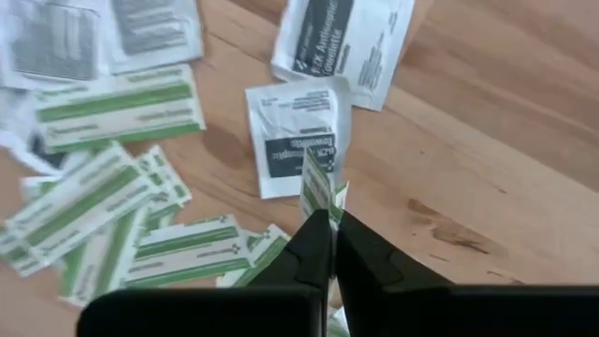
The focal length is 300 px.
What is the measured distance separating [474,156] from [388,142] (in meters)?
0.042

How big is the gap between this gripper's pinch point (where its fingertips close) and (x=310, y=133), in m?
0.056

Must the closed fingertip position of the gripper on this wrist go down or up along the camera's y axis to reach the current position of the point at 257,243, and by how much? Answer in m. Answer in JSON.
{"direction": "down", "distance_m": 0.023}

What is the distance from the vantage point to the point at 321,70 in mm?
144

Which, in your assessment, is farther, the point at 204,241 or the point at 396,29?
the point at 204,241

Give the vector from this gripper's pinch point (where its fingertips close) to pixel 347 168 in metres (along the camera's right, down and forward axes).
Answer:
(0.011, -0.019, 0.045)

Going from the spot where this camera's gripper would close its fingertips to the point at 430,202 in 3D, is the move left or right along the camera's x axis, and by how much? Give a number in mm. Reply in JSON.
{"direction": "right", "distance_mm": 53}

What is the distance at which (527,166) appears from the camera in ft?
0.475

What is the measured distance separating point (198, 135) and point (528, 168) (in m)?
0.165

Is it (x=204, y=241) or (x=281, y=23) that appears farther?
(x=204, y=241)

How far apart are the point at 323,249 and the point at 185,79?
0.394 ft

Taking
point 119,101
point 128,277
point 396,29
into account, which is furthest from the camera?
point 128,277

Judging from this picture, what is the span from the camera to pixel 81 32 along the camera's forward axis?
15.0 centimetres

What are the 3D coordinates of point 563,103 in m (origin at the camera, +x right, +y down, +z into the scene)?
(0.117, -0.030, 0.136)

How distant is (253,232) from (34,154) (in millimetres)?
130

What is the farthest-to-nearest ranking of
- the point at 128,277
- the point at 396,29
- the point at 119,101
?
the point at 128,277 → the point at 119,101 → the point at 396,29

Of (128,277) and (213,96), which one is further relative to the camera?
(128,277)

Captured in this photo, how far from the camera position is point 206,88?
0.502 feet

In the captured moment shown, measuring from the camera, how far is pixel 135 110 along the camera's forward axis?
6.22 inches

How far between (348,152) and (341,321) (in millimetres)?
101

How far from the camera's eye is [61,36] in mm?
151

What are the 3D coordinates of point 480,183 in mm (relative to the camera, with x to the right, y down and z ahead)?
(87, 6, 149)

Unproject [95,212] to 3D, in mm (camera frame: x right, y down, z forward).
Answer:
(-118, 24, 170)

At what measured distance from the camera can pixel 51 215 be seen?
17.0 centimetres

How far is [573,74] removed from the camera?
0.133 metres

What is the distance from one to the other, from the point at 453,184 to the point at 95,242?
0.664 ft

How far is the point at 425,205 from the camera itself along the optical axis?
0.155 meters
